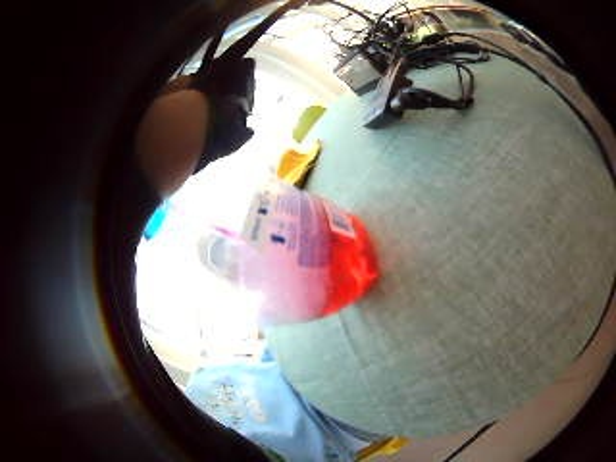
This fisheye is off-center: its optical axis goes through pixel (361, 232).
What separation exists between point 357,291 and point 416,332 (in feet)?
0.15

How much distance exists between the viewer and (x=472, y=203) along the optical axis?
7.4 cm

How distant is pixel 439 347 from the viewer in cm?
6.3

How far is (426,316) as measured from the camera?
0.08 meters

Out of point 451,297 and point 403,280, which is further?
point 403,280

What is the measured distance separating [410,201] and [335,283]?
7.5cm

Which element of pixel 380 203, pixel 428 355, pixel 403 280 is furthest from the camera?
pixel 380 203

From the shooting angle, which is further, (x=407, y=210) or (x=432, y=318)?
(x=407, y=210)

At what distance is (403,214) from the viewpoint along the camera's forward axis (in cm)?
10.9

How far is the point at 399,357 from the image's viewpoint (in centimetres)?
7.5

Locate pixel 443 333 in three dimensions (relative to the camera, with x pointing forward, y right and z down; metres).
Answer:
(0.065, 0.044, 0.054)

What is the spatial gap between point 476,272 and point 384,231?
0.232 feet

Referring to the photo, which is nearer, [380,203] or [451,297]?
[451,297]

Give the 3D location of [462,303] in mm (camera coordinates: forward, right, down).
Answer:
(64, 51, 35)

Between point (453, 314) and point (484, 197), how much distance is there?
6.6 cm

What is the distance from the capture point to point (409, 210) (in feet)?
0.35

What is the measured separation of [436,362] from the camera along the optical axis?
6.1cm

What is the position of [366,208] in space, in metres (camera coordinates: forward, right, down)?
(0.141, 0.005, -0.022)

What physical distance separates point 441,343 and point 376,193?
123 mm

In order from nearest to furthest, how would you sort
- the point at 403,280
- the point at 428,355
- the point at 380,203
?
the point at 428,355
the point at 403,280
the point at 380,203

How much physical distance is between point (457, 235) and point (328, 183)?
193 mm

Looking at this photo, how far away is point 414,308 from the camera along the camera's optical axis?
0.273ft

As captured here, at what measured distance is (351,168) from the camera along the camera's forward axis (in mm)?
187
